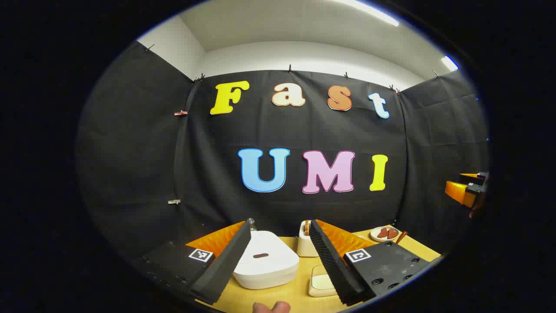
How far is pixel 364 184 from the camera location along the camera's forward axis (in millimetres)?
826

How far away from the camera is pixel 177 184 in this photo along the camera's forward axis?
0.808 meters

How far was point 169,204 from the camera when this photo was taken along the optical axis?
70.5cm

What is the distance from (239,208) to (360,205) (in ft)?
2.776

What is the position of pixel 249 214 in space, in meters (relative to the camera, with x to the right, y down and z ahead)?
(-0.195, 0.426, 0.856)

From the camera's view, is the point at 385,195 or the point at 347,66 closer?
the point at 385,195

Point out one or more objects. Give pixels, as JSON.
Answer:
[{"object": "rice cooker", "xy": [265, 260]}]

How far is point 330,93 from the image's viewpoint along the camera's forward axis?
889 mm

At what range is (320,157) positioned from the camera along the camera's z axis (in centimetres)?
85.0

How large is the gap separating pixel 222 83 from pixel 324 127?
2.988 ft

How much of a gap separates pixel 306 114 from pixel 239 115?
462 millimetres

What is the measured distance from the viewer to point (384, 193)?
81.4cm

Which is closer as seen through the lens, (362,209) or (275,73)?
(362,209)

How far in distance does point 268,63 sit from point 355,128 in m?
0.959

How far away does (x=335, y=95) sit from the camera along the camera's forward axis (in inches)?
34.96

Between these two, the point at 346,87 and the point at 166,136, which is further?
the point at 346,87

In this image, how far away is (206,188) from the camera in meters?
0.868

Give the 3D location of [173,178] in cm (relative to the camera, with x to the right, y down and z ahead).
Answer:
(-77.0, 16.3, 79.9)
